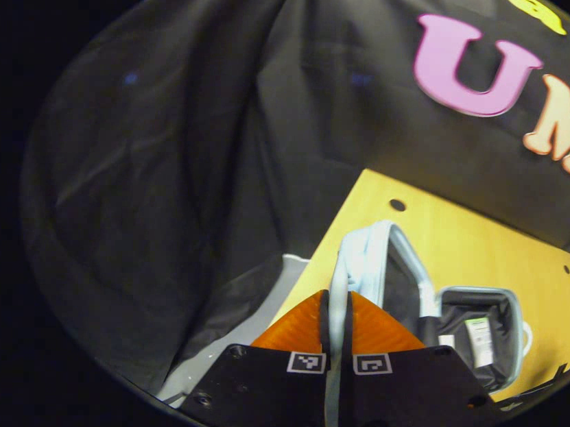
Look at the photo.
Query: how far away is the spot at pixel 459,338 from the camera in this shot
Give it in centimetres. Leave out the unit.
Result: 24.3
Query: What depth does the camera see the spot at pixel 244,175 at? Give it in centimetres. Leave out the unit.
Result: 68.9
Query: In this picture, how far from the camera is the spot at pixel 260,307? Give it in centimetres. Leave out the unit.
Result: 97.1
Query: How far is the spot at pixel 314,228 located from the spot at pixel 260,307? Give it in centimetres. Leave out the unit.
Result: 50.9
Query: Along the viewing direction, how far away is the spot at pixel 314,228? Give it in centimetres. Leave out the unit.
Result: 93.2
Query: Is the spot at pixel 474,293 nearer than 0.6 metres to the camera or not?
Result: Yes.
